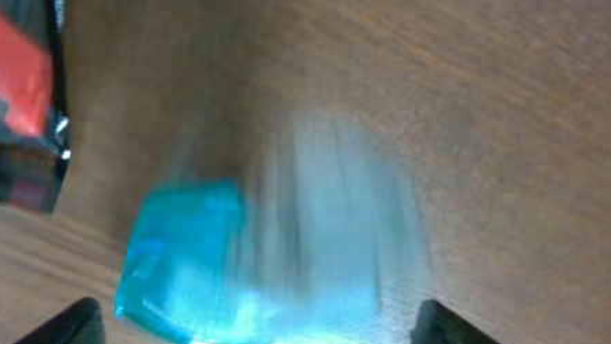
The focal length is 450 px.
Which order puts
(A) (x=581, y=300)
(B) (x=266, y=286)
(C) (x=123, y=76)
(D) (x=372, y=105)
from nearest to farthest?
(C) (x=123, y=76)
(D) (x=372, y=105)
(B) (x=266, y=286)
(A) (x=581, y=300)

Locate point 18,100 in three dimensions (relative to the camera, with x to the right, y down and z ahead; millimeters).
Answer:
(-118, -29, 171)

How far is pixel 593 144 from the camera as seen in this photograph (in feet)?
0.795

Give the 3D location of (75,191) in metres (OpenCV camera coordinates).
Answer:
(-0.114, 0.010, 0.211)

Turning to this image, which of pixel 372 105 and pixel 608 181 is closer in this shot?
pixel 372 105

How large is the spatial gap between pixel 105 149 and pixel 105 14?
6.3cm

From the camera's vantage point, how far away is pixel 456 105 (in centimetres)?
22.5

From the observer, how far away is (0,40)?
0.156 metres

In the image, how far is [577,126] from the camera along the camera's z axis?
0.779 ft

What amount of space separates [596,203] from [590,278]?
0.045 meters

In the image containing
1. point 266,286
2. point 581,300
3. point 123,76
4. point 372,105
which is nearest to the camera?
point 123,76

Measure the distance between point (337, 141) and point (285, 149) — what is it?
0.085 feet

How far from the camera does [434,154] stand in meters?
0.231

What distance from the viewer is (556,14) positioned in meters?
0.218

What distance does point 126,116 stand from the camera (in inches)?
7.99

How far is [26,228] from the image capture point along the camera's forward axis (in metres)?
0.213

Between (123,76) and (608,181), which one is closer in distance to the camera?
(123,76)

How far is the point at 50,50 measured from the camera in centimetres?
17.4

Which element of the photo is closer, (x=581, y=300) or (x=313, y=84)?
(x=313, y=84)

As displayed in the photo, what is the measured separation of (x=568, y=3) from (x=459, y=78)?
0.191 ft

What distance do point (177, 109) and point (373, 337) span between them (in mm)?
167

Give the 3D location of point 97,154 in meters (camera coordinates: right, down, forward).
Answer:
(-0.100, -0.009, 0.207)

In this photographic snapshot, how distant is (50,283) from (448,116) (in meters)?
0.221
